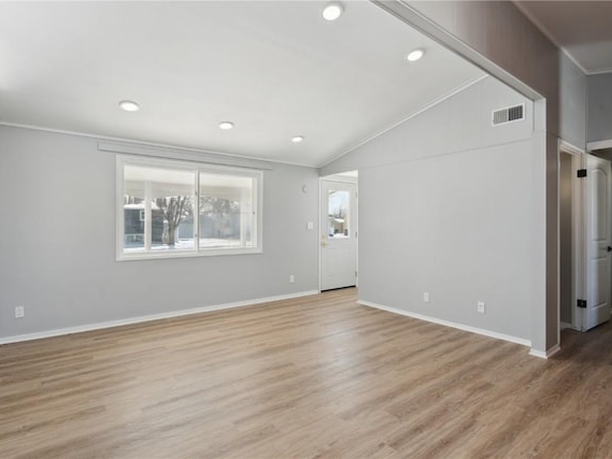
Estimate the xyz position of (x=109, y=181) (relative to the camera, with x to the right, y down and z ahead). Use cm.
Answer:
(-245, -60, 421)

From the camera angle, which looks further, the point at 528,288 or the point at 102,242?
the point at 102,242

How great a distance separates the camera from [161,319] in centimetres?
452

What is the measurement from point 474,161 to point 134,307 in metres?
4.65

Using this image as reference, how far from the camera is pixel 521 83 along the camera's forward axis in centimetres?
283

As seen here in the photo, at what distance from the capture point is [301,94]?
3710 mm

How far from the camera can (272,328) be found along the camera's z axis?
13.6 feet

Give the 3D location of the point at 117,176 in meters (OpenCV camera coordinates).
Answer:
(-2.37, -0.67, 4.26)

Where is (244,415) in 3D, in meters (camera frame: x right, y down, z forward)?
(-0.41, 1.26, 2.25)

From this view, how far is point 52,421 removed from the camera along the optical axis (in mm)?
2224

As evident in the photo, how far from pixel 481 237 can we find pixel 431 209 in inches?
28.9

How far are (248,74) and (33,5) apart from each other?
160cm

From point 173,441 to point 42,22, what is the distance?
2951mm

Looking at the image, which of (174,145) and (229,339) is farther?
(174,145)

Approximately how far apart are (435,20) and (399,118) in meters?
2.73

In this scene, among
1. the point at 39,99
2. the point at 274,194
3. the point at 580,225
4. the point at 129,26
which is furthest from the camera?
the point at 274,194

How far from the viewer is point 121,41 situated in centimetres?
264

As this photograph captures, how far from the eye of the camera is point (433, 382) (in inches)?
106

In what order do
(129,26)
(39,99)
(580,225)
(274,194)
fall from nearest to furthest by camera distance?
1. (129,26)
2. (39,99)
3. (580,225)
4. (274,194)

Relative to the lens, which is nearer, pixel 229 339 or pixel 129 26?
pixel 129 26

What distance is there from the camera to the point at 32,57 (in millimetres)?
2739

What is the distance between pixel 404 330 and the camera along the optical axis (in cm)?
400

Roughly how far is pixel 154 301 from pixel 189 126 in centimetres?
236
